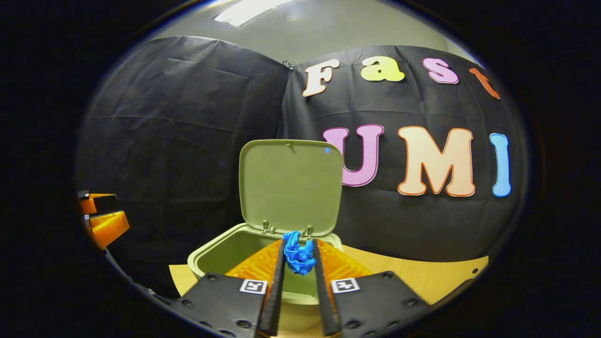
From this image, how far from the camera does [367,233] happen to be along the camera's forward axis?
0.602 metres

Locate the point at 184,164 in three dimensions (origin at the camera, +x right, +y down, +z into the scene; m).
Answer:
(-0.649, -0.129, 0.717)

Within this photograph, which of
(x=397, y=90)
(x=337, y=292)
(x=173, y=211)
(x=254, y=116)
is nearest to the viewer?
(x=337, y=292)

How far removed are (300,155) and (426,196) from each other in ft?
1.669

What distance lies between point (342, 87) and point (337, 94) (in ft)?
0.216

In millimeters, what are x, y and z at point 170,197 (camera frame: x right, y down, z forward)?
(-746, 93, 685)

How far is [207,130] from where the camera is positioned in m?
0.755

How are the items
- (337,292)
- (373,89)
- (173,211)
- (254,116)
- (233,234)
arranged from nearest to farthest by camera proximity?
1. (337,292)
2. (233,234)
3. (373,89)
4. (173,211)
5. (254,116)

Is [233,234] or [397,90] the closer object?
[233,234]

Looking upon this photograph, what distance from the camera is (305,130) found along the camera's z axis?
866mm

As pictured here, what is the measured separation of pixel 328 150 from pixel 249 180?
0.554 ft

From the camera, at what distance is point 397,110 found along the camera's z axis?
492mm

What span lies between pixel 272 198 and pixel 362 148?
1.679ft

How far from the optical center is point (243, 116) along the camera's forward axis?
847 mm

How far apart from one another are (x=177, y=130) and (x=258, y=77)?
697 mm

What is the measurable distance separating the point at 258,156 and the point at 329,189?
153 millimetres

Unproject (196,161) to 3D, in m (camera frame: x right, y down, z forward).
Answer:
(-0.581, -0.146, 0.761)

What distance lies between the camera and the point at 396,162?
0.516 m

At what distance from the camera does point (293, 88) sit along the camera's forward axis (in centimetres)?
95.6

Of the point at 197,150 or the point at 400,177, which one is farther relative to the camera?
the point at 197,150

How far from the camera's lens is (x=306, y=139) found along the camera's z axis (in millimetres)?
859

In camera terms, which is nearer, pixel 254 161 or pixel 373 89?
pixel 254 161

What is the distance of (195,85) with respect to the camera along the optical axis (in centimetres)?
59.7
